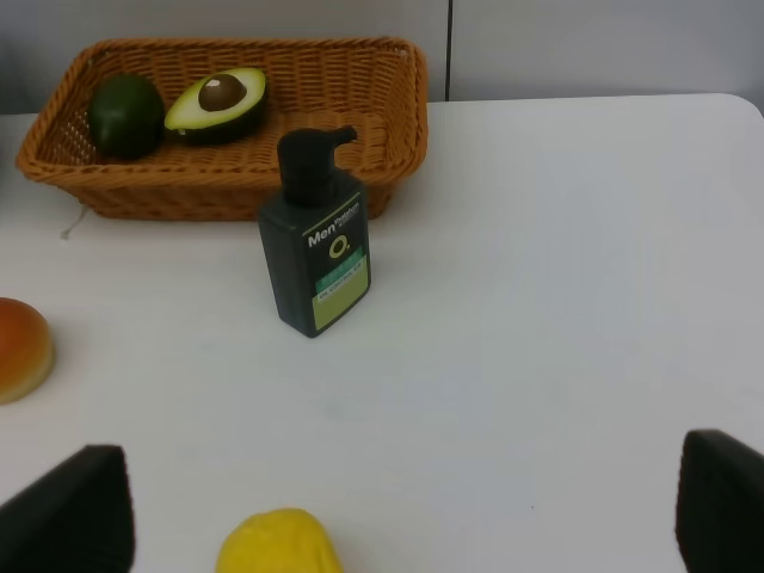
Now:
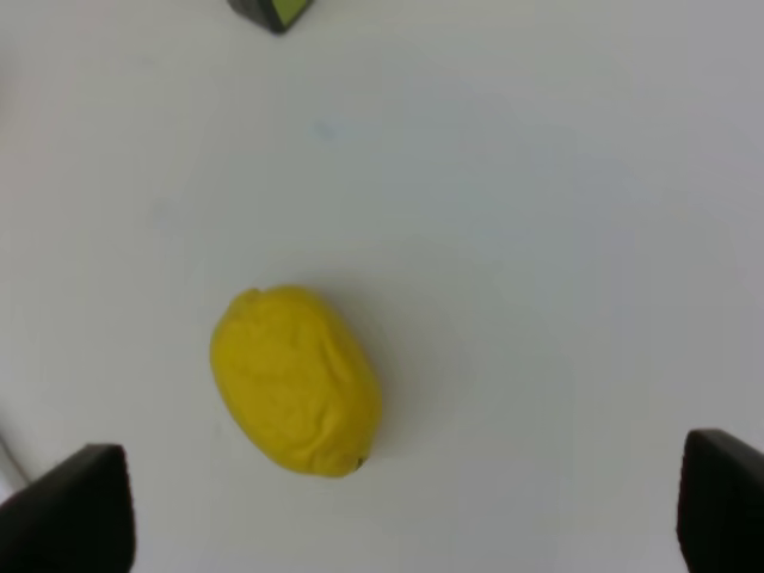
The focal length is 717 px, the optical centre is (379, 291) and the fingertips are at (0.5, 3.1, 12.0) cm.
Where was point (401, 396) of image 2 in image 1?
out of view
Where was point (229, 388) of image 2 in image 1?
out of view
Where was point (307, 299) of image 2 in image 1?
[309, 517]
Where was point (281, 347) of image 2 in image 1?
[283, 550]
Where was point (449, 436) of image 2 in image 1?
out of view
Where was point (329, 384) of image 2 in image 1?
out of view
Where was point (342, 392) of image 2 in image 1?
out of view
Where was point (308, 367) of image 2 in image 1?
[305, 565]
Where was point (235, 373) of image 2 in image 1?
[241, 567]
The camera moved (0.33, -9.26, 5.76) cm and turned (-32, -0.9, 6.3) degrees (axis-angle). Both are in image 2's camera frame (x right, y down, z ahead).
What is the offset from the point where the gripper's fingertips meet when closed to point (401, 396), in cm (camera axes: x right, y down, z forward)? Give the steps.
Match in image 1: out of view, so can't triangulate
Depth ≈ 32.6 cm
Right of the camera = (x - centre x) × depth / focal length = (401 - 379) × 32.6 / 717 = 1.0 cm
Down from the camera = (y - centre y) × depth / focal length = (396 - 291) × 32.6 / 717 = 4.8 cm
Offset = (right, down, depth) - fingertips = (1.0, 4.8, 32.6) - (0.5, 3.1, 12.0) = (0.5, 1.7, 20.6) cm
If I closed now, would that point be between the fingertips? no
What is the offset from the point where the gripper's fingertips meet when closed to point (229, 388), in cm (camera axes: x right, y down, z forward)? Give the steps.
Match in image 1: out of view, so can't triangulate
Depth ≈ 28.2 cm
Right of the camera = (x - centre x) × depth / focal length = (229 - 379) × 28.2 / 717 = -5.9 cm
Down from the camera = (y - centre y) × depth / focal length = (388 - 291) × 28.2 / 717 = 3.8 cm
Offset = (right, down, depth) - fingertips = (-5.9, 3.8, 28.2) - (0.5, 3.1, 12.0) = (-6.4, 0.7, 16.2) cm
If I closed now, would that point be between the fingertips? no
